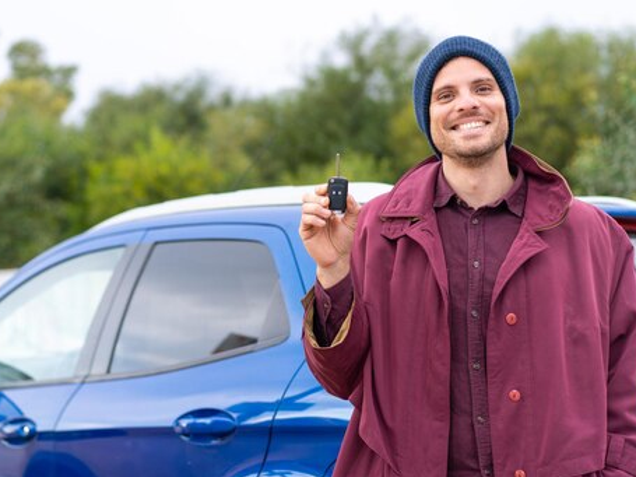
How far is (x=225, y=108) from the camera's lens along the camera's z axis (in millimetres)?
45902

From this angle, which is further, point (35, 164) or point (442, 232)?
point (35, 164)

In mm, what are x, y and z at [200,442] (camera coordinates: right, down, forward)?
(-346, 601, 3280)

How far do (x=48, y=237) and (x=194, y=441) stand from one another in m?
19.5

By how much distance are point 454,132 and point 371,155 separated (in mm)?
32374

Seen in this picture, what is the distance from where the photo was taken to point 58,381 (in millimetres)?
3939

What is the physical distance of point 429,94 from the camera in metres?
2.59

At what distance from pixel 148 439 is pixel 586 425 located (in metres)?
1.59

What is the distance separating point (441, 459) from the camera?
2293 millimetres

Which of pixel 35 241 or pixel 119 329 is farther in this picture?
pixel 35 241

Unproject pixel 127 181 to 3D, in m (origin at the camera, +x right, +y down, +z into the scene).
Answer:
(-4.55, -1.37, 26.74)

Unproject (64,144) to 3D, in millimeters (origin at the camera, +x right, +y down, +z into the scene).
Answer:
(-6254, -2315, 27623)

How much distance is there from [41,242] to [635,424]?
66.3 feet

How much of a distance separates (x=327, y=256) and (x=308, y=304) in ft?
0.37

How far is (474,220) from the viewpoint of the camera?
2473 mm

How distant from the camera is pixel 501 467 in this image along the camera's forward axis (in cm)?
226

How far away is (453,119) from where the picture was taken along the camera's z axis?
249cm

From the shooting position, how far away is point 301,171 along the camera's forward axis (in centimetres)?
3654

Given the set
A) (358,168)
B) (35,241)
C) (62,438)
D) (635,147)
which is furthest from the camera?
(358,168)

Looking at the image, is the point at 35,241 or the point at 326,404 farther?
the point at 35,241

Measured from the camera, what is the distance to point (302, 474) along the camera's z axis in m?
3.00

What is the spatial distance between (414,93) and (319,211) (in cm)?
42

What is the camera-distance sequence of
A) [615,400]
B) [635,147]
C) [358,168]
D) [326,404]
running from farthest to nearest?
[358,168] → [635,147] → [326,404] → [615,400]
